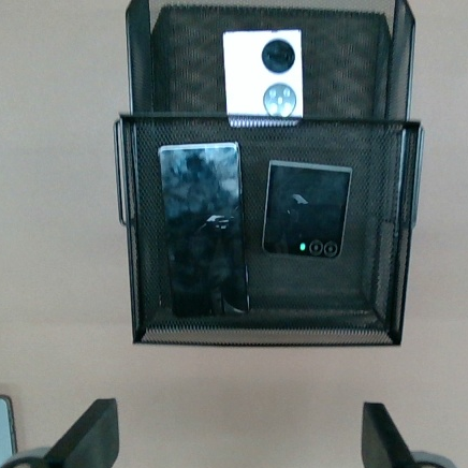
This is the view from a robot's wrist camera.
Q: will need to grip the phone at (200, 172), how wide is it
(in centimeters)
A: 7.1 centimeters
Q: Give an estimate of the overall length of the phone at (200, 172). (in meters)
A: 0.157 meters
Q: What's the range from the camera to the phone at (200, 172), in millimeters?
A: 368 millimeters
